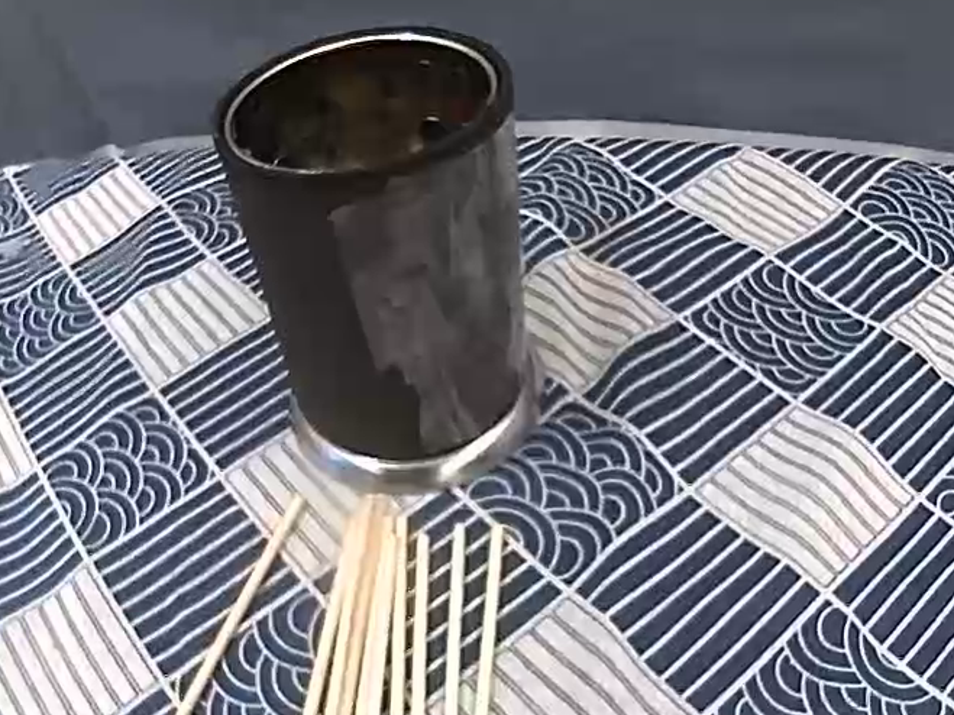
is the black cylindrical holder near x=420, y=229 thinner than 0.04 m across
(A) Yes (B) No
B
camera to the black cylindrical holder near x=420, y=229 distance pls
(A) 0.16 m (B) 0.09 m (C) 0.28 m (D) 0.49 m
C
